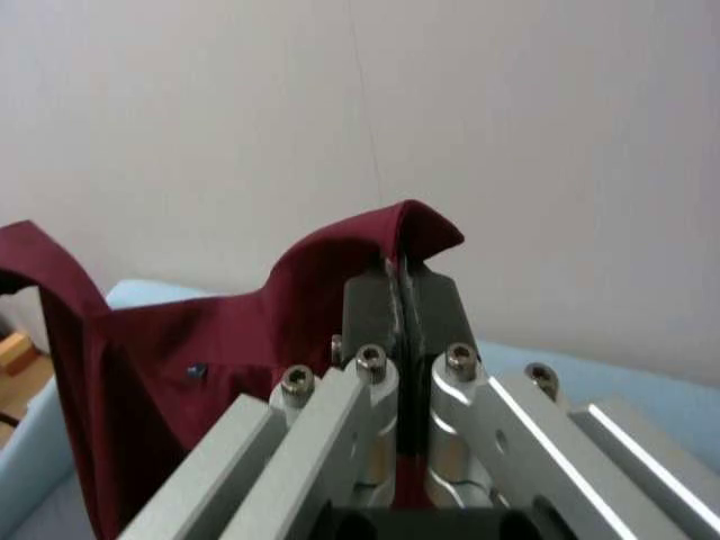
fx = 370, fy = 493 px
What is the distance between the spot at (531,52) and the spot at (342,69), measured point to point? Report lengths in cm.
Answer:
About 32.9 centimetres.
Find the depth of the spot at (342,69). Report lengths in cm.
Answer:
It's 69.3 centimetres away.
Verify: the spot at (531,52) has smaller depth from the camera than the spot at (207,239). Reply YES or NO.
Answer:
YES
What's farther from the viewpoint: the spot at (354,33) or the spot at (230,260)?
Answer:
The spot at (230,260).
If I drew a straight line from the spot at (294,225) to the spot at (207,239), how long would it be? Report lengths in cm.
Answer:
It's about 35.9 centimetres.
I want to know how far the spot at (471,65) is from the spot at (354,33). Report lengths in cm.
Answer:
Looks like 21.4 centimetres.
